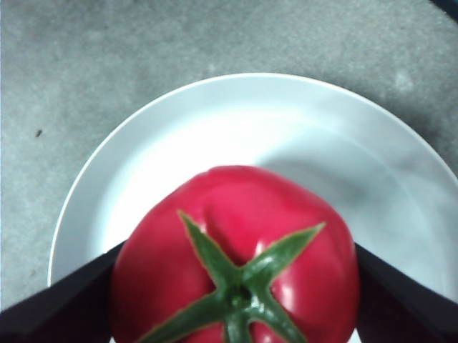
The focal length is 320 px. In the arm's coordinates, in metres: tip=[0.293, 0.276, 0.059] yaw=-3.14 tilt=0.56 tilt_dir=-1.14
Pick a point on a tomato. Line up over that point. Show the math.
Tomato: at (242, 210)
Where the gripper would land: (237, 248)
Offset right in the picture ~ 0.010 m
Offset up in the picture ~ 0.014 m
Picture right, in the arm's axes = (cos(yaw), sin(yaw)) = (cos(-3.14), sin(-3.14)) = (-1.000, -0.002)
Picture up, in the arm's axes = (-sin(yaw), cos(yaw)) = (0.002, -1.000)
Move = offset right * picture right + offset up * picture up = 0.010 * (-1.000, -0.002) + 0.014 * (0.002, -1.000) = (-0.010, -0.014) m
New position = tip + move = (0.293, 0.276) + (-0.010, -0.014) = (0.283, 0.262) m
Length of the move = sqrt((-0.010)**2 + (-0.014)**2) = 0.017 m
Lined up before the move (within 0.02 m)? 0.017 < 0.02, so yes
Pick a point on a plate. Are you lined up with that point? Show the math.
Plate: at (304, 128)
Where the gripper would land: (237, 248)
Offset right in the picture ~ 0.025 m
Offset up in the picture ~ 0.051 m
Picture right, in the arm's axes = (cos(yaw), sin(yaw)) = (cos(-3.14), sin(-3.14)) = (-1.000, -0.002)
Picture up, in the arm's axes = (-sin(yaw), cos(yaw)) = (0.002, -1.000)
Move = offset right * picture right + offset up * picture up = 0.025 * (-1.000, -0.002) + 0.051 * (0.002, -1.000) = (-0.025, -0.051) m
New position = tip + move = (0.293, 0.276) + (-0.025, -0.051) = (0.268, 0.225) m
Length of the move = sqrt((-0.025)**2 + (-0.051)**2) = 0.057 m
Lined up (within 0.02 m)? 0.057 >= 0.02, so no
